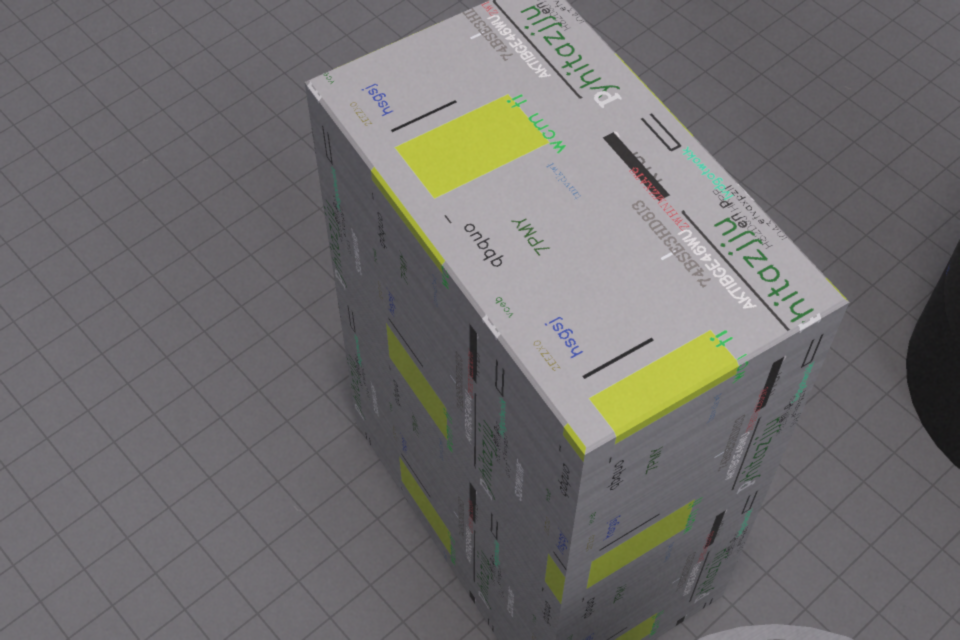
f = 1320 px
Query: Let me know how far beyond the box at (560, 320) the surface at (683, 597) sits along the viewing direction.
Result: 10.3cm
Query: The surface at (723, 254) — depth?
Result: 25.1cm
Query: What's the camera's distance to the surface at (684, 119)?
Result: 46.9cm
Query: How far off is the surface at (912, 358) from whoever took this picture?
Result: 40.7cm
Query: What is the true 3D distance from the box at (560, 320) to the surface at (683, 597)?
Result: 13.2cm
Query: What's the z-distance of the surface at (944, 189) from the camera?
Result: 45.2cm
